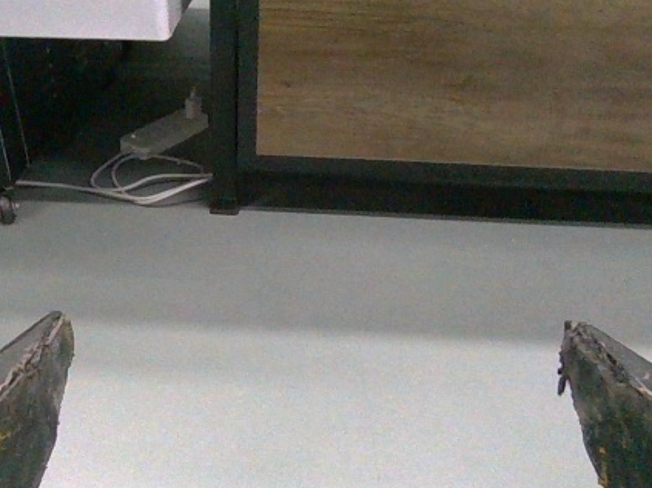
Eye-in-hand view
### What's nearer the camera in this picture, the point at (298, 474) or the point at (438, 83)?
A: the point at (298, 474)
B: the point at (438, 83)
A

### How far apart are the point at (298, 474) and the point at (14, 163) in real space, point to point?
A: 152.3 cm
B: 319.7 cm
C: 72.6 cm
C

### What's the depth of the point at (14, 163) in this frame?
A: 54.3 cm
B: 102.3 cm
B

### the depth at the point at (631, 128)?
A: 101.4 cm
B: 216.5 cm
A

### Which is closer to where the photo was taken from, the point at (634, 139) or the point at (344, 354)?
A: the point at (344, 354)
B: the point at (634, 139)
A

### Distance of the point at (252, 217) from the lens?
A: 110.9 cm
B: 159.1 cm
A

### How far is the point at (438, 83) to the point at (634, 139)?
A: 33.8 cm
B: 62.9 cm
A

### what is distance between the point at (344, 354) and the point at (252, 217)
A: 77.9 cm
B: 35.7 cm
B

